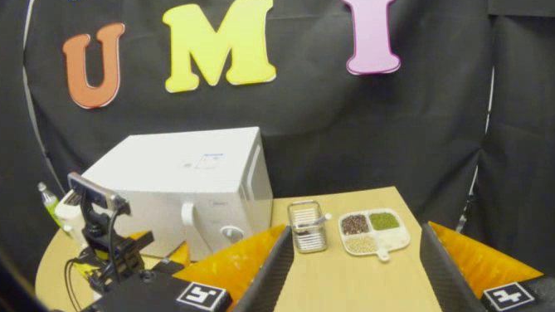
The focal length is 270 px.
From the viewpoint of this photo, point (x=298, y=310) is 0.435 m away.
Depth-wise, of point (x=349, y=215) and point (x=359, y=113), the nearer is point (x=349, y=215).
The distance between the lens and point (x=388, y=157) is 0.848 m.
